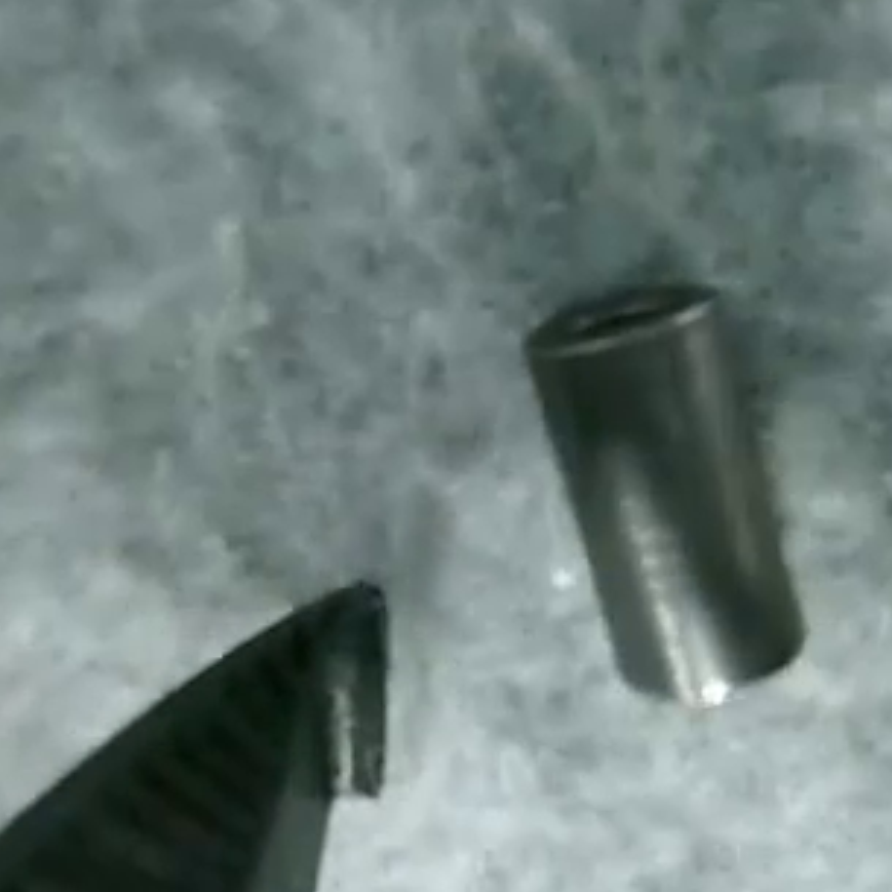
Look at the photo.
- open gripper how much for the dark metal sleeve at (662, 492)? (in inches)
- Approx. 0.7 inches.
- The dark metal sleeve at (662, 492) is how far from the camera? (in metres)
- Approx. 0.112 metres.
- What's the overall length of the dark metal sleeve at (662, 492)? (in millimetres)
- Approx. 37 millimetres.
